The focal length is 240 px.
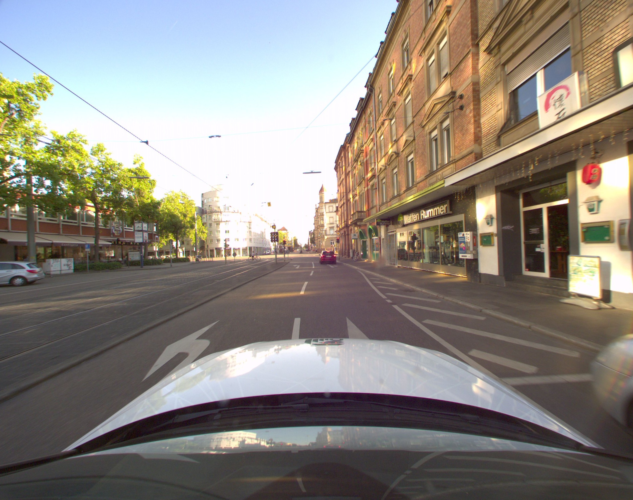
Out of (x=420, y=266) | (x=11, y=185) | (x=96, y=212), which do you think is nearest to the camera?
(x=420, y=266)

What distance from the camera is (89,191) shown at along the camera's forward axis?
2429 centimetres

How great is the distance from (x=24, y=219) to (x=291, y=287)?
3072cm

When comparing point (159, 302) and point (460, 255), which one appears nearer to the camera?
point (159, 302)

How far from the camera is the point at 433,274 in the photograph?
39.6 ft

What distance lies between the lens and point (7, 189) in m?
17.5

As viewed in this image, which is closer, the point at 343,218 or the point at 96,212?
the point at 96,212

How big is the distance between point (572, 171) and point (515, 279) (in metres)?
3.55

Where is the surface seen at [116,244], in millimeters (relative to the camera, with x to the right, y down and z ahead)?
(-31247, -698, 36133)

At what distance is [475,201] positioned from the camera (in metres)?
9.01

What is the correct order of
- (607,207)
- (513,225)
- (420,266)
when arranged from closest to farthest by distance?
(607,207) < (513,225) < (420,266)

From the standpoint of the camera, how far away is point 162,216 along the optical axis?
131ft

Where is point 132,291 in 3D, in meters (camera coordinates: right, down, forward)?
(-7.68, 1.72, 9.63)

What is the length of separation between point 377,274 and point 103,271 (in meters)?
28.7

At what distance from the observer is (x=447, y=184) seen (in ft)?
28.3

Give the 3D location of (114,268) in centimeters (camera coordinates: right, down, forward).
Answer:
(-2272, 213, 2603)

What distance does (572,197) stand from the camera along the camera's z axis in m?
5.81

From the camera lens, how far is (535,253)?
8172mm

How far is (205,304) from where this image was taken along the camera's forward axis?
6.94 m

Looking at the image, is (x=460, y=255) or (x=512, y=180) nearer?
(x=512, y=180)

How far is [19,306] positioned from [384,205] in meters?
19.7

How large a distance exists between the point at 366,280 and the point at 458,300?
5198 millimetres

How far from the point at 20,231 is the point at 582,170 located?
126ft
